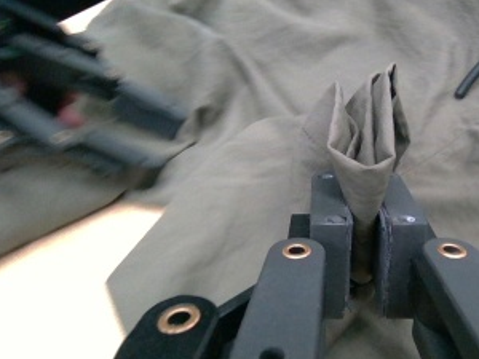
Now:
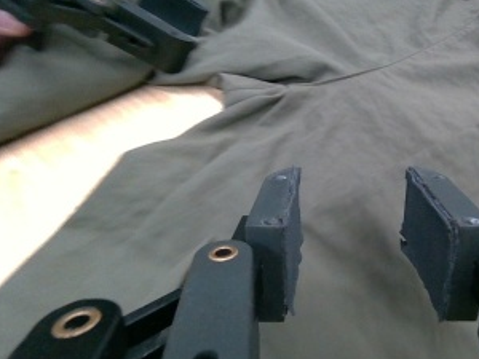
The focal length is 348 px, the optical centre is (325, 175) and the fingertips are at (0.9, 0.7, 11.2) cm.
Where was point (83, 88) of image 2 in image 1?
[57, 210]
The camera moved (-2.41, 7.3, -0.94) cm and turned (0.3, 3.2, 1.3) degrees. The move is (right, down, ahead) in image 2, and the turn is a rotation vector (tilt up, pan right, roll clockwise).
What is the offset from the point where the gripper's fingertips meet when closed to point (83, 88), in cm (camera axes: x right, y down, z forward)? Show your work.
Same point in image 1: (57, 210)
Lens distortion: small
Corrected for the turn = (57, 210) rotated by (-0.3, -3.2, -1.3) degrees = (25, 220)
Shift in y = 220 - 88 = 132 px
Pixels from centre = 220 - 175 = 45 px
Depth = (focal length * move down - pixels from centre * move ahead) / shift = (348 * 7.3 - 45 * (-0.94)) / 132 = (2540.4 - (-42.3)) / 132 = 2582.7 / 132 = 19.6 cm
Right of the camera = (x - centre x) * depth / focal length = (83 - 325) * 19.6 / 348 = -13.6 cm
Down from the camera = (y - centre y) * depth / focal length = (88 - 175) * 19.6 / 348 = -4.9 cm
From the fingertips = (right, down, depth) - fingertips = (-13.6, -4.9, 19.6) - (0.9, 0.7, 11.2) = (-14.5, -5.6, 8.4) cm
Between the fingers? no
